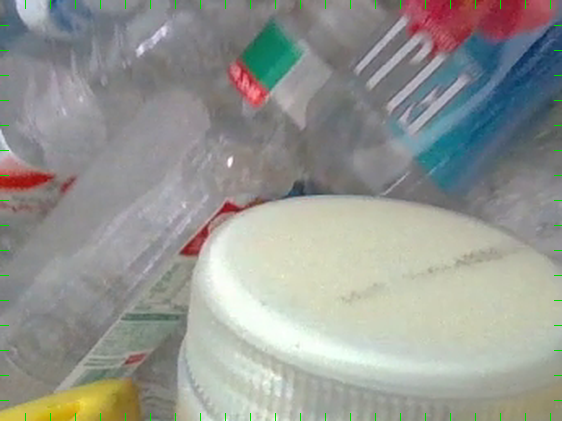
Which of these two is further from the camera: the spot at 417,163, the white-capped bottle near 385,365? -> spot at 417,163
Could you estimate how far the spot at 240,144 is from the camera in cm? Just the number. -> 23.2
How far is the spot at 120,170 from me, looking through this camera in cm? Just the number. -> 24.5
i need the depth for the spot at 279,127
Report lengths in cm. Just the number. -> 23.5
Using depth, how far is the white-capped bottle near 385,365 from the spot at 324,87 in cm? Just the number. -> 17.1
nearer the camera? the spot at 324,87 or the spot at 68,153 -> spot at 324,87
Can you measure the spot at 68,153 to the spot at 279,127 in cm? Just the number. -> 11.3
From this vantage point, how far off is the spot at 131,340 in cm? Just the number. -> 26.2
